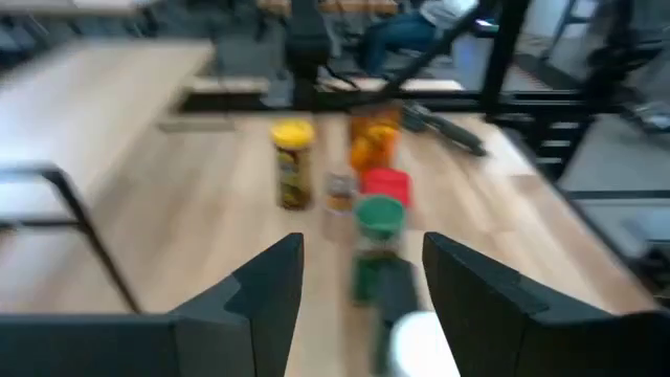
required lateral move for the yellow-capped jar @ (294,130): Left
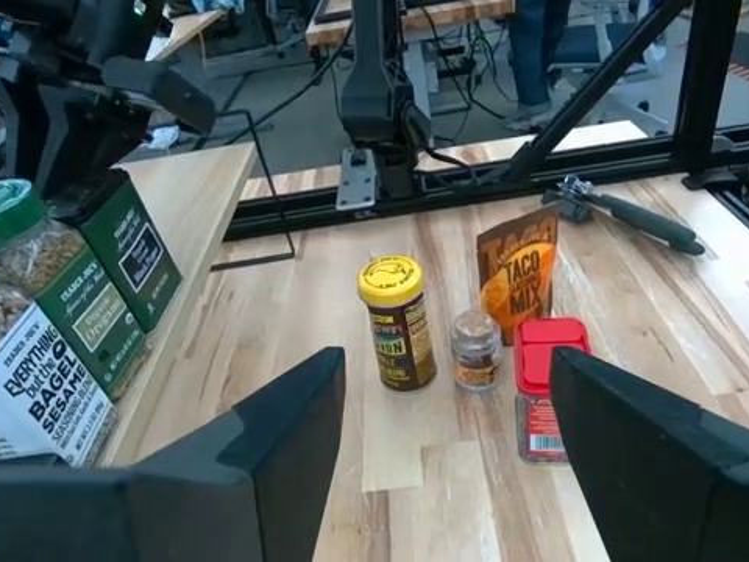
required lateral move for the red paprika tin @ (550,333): Right
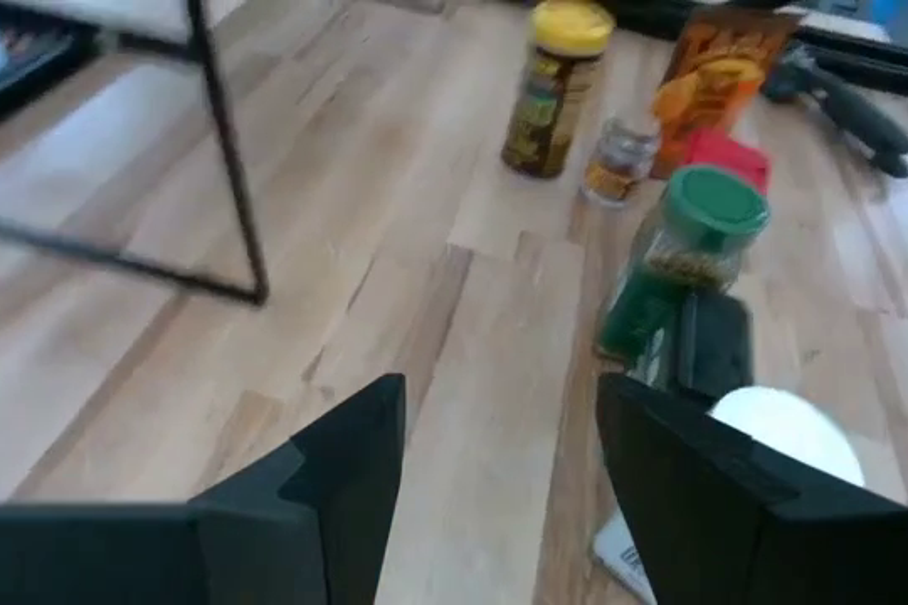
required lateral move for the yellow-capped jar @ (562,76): Right
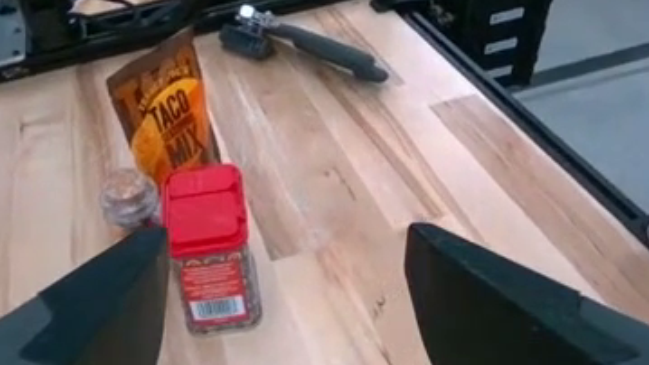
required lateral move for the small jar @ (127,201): Left
